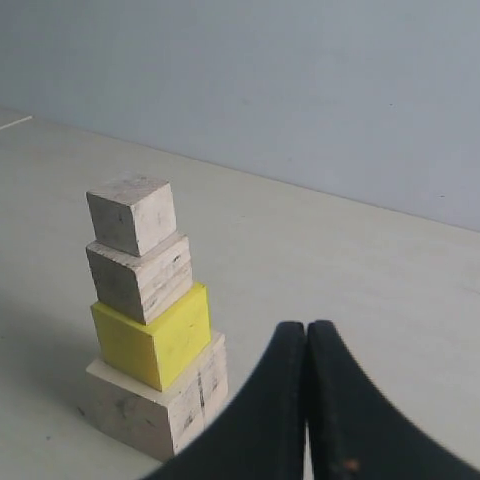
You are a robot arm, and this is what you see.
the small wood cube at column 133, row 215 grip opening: 5.4 centimetres
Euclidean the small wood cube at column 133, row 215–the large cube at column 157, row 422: 17.0 centimetres
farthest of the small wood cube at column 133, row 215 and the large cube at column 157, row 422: the large cube
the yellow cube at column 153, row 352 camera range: 34.9 centimetres
